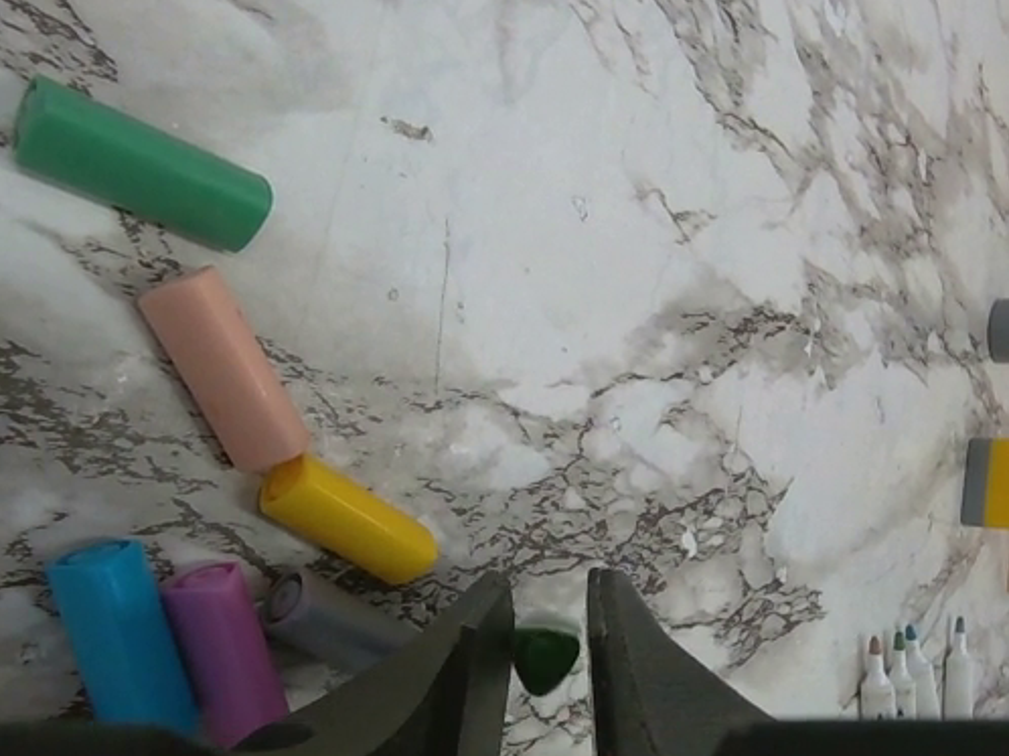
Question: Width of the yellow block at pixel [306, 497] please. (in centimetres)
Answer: 1.2 centimetres

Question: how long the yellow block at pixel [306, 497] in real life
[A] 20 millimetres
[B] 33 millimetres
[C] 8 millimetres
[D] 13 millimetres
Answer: [B] 33 millimetres

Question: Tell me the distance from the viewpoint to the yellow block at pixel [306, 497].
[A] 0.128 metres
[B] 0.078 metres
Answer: [A] 0.128 metres

